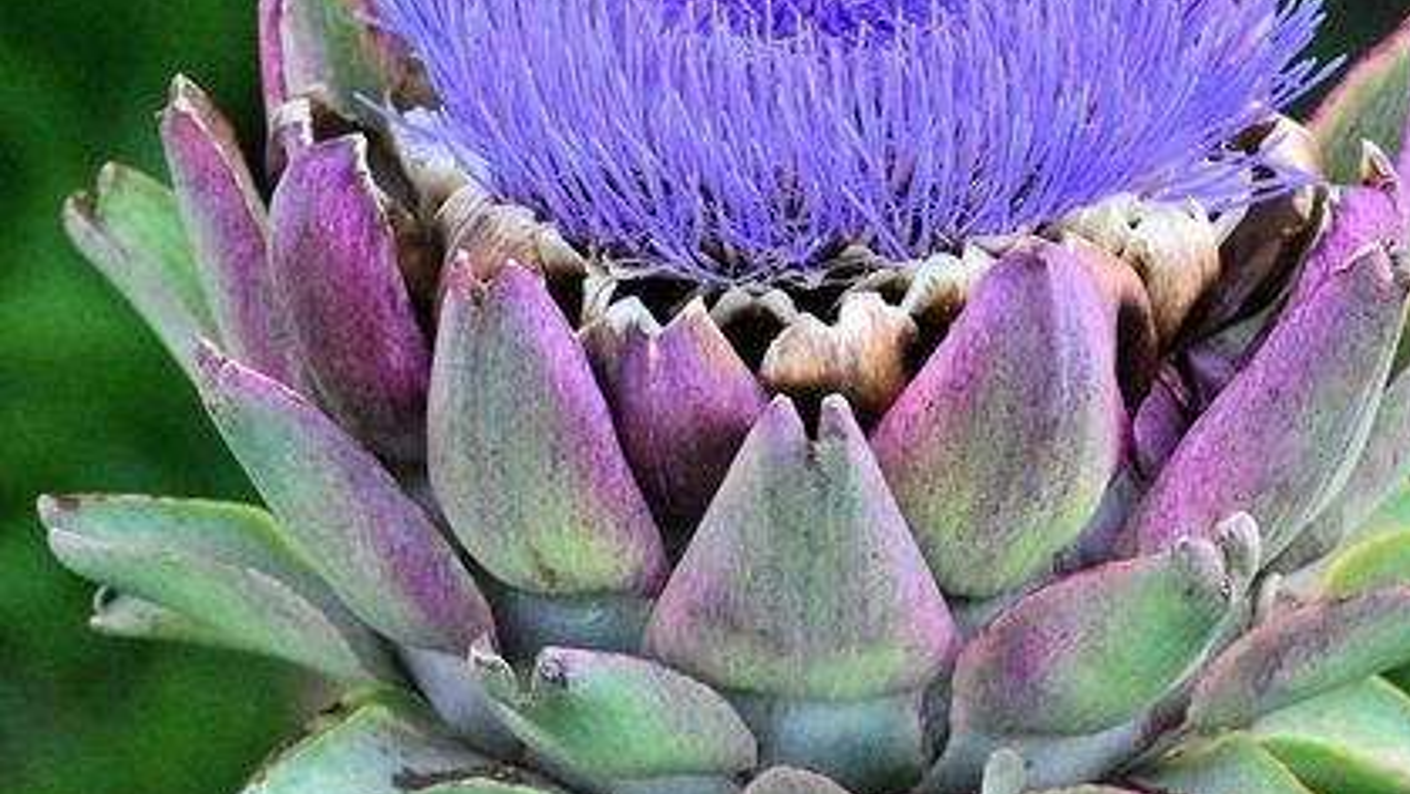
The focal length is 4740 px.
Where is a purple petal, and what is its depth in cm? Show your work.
Pixel: (1011, 425)
Edges: (957, 593), (1065, 250)
Apparent span = sqrt((1065 - 957)**2 + (593 - 250)**2) = 360 px
Actual span ~ 3.3 cm
Depth = focal length * actual span / apparent span = 4740 * 3.3 / 360 = 43.5 cm
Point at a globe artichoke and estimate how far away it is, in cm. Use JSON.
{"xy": [826, 378], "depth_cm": 44.4}
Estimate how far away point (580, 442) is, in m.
0.44
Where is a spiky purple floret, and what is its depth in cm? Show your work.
Pixel: (836, 18)
Edges: (385, 18), (1314, 25)
Apparent span = sqrt((1314 - 385)**2 + (25 - 18)**2) = 929 px
Actual span ~ 9.1 cm
Depth = focal length * actual span / apparent span = 4740 * 9.1 / 929 = 46.4 cm
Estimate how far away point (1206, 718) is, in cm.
45.7
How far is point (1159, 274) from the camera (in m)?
0.46
